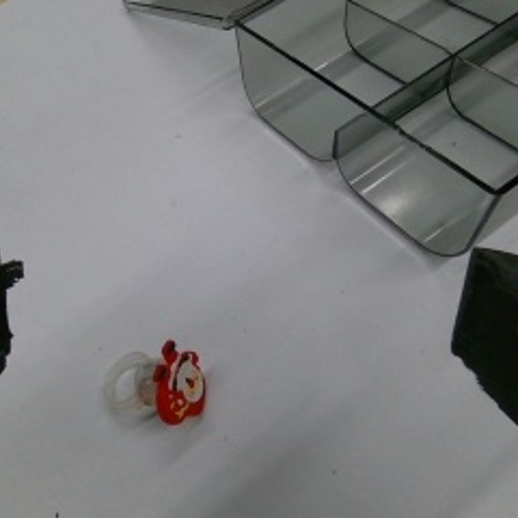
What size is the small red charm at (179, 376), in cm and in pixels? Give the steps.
Real span ≈ 2.1 cm
Edges: (179, 352), (179, 421)
Apparent span = 421 − 352 = 69 px
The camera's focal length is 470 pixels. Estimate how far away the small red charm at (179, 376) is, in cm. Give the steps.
Distance = focal length × real span ÷ apparent span = 470 × 2.1 ÷ 69 = 14.3 cm
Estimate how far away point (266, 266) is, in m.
0.180
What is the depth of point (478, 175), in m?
0.184
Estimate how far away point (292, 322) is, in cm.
16.7
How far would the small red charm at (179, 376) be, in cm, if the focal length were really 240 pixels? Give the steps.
Distance = focal length × real span ÷ apparent span = 240 × 2.1 ÷ 69 = 7.3 cm
